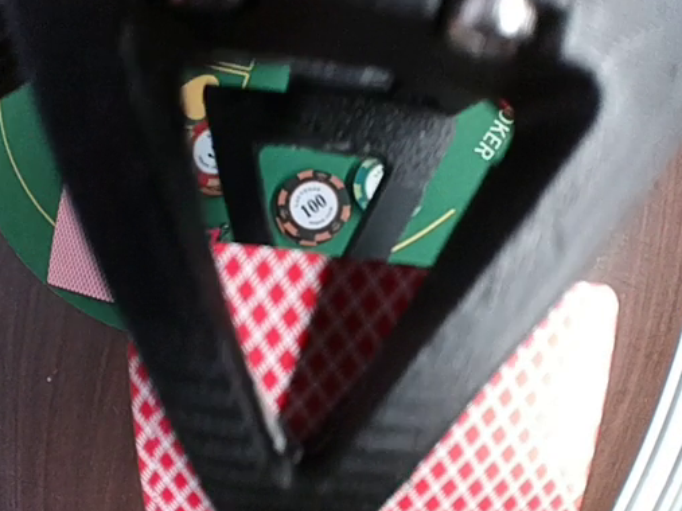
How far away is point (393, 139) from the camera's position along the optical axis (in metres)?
0.12

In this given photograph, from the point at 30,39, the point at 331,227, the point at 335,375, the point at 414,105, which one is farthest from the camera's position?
the point at 331,227

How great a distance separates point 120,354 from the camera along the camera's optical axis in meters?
0.26

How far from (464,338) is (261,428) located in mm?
23

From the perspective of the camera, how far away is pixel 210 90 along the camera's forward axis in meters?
0.11

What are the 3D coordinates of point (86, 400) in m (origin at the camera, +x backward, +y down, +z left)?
(-0.260, 0.094, 0.171)

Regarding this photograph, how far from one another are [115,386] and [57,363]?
48mm

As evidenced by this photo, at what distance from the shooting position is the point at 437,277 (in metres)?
0.04

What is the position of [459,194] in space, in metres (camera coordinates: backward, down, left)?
(-0.259, -0.036, -0.069)

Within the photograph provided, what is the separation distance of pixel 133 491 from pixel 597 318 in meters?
0.31

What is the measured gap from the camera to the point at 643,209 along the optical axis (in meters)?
0.26

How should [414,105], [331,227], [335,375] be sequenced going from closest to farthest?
[335,375], [414,105], [331,227]

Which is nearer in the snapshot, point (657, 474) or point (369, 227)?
point (369, 227)

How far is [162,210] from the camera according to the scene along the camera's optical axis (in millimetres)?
35

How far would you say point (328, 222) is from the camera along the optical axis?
0.25 metres

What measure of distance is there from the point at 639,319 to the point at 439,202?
16.1cm

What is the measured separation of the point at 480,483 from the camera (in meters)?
0.05

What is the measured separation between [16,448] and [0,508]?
71 millimetres

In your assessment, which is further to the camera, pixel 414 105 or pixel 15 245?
pixel 15 245

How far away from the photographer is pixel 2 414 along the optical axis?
0.852ft

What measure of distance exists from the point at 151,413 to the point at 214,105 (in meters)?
0.08

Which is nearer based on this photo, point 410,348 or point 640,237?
point 410,348

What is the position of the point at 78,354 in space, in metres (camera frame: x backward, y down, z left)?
(-0.261, 0.063, 0.174)
